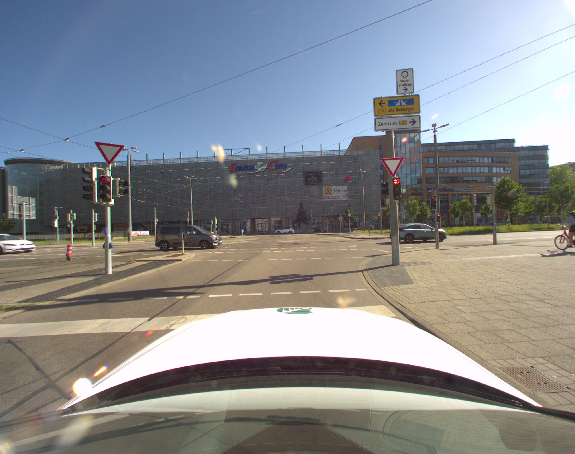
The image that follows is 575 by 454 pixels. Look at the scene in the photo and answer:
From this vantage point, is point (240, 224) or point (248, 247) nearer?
point (248, 247)

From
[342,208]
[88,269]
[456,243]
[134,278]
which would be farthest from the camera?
[342,208]

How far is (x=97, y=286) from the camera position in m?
5.67

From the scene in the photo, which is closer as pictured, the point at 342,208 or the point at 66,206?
the point at 342,208

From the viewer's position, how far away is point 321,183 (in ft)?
204

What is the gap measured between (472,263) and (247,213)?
59.7 meters

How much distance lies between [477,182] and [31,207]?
96904mm

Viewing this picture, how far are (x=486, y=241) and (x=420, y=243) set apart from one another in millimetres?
4819

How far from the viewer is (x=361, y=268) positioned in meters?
7.90

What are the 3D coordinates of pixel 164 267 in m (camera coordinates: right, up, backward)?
(-4.89, -1.59, -8.26)

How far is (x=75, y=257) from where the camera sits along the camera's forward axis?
12.6 metres

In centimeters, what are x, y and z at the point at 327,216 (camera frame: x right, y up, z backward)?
(1091, 269, -6490)

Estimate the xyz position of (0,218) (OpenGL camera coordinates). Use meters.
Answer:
(-91.49, 2.35, -67.53)

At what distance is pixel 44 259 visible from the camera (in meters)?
12.1

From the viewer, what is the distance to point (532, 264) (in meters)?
6.68

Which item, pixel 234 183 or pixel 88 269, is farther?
pixel 234 183

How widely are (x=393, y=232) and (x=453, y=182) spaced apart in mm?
66331

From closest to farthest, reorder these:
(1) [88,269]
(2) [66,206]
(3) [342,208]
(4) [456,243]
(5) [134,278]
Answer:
(5) [134,278] → (1) [88,269] → (4) [456,243] → (3) [342,208] → (2) [66,206]

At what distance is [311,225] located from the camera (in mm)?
63080

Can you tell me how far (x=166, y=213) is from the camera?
214 feet

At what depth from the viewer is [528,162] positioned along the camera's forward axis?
73395mm

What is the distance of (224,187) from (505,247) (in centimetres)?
6231

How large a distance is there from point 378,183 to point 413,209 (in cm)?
2620
